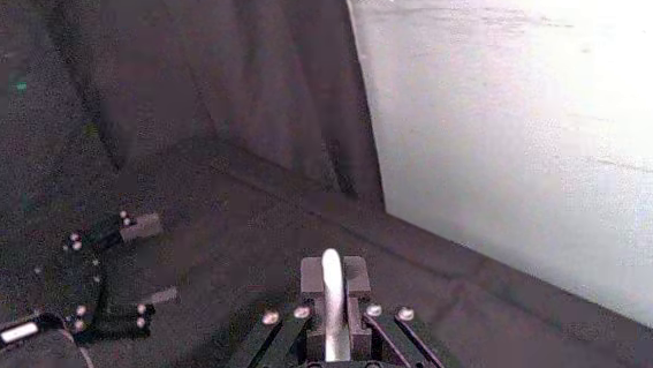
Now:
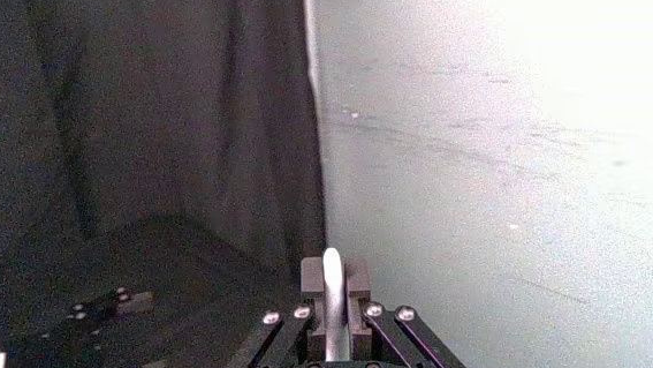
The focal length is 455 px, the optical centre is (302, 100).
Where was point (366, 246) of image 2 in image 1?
[420, 146]
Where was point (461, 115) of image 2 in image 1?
out of view
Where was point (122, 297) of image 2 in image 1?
[126, 221]
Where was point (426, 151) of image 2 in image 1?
[480, 26]
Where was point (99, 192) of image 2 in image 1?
[122, 122]
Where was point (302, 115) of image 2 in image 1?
[330, 10]
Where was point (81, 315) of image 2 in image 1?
[77, 245]
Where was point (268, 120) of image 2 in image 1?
[293, 21]
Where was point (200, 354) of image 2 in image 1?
[239, 277]
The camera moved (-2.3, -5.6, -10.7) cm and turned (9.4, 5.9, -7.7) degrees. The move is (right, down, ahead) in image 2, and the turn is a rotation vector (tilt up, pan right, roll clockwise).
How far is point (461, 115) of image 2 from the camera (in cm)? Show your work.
In image 1: out of view, so can't triangulate
Estimated depth ≈ 74.8 cm
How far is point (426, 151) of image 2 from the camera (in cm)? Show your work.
In image 1: (480, 26)
Lens distortion: small
With the camera's turn undone = (480, 26) rotated by (-9.4, -5.9, 7.7) degrees = (430, 123)
Disparity in y = 123 − 151 = -28 px
Pixels from centre = 123 − 100 = 23 px
Depth = (focal length × move down − pixels from centre × move ahead) / disparity = (455 × (-5.6) − 23 × (-10.7)) / (-28) = (-2548 − (-246.1)) / (-28) = -2301.9 / (-28) = 82.2 cm
